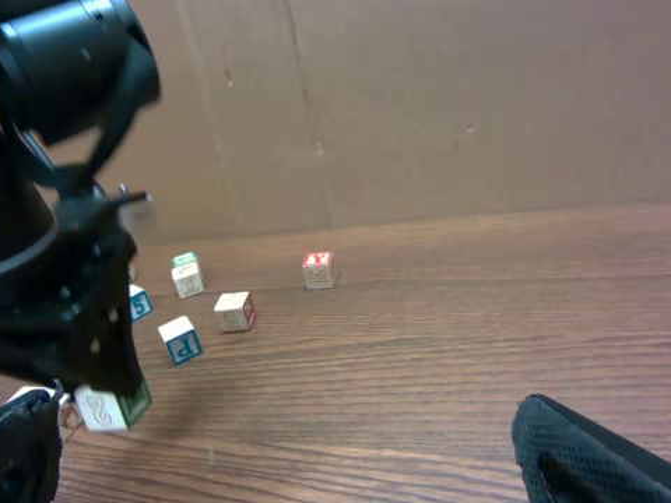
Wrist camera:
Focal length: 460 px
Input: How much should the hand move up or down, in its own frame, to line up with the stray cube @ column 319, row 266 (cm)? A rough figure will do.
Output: down by 15 cm
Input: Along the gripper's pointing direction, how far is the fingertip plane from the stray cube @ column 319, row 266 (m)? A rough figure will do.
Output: around 0.37 m
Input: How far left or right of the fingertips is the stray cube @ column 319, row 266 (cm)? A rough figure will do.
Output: right by 2 cm
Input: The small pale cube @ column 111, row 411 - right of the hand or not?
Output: no
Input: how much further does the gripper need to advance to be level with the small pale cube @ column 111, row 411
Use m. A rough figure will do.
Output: around 0.14 m
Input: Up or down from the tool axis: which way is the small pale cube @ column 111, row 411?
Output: down
